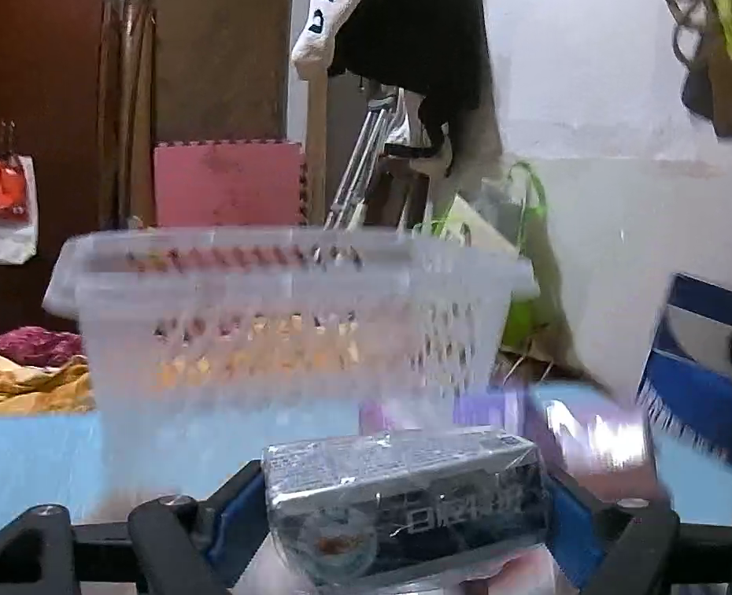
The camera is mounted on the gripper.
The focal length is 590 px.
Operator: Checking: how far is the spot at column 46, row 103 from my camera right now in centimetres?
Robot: From the lens, the spot at column 46, row 103 is about 204 centimetres away.
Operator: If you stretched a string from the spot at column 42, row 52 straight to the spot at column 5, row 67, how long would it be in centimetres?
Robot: The real-world distance between the spot at column 42, row 52 and the spot at column 5, row 67 is approximately 17 centimetres.
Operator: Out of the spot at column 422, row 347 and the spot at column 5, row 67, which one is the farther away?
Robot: Of the spot at column 422, row 347 and the spot at column 5, row 67, the one sitting further away is the spot at column 5, row 67.
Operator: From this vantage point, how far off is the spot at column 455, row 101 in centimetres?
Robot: The estimated depth of the spot at column 455, row 101 from the camera is 140 centimetres.
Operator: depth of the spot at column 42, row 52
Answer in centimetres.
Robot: The distance from the camera to the spot at column 42, row 52 is 198 centimetres.
